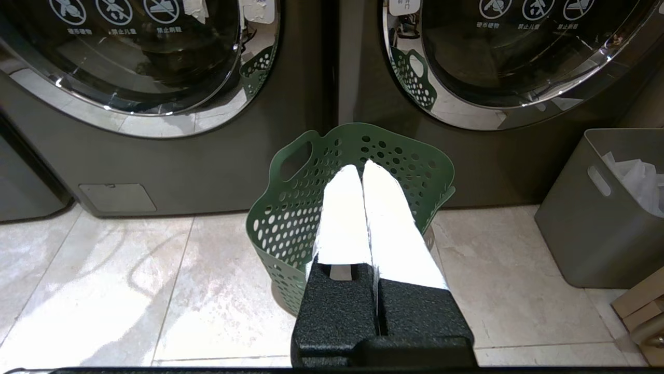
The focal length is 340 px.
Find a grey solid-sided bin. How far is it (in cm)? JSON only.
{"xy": [603, 234], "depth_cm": 70.2}
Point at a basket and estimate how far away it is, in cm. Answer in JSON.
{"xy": [284, 213], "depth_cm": 68.1}
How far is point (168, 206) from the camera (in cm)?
90.6
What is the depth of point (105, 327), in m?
0.743
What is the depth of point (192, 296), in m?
0.793
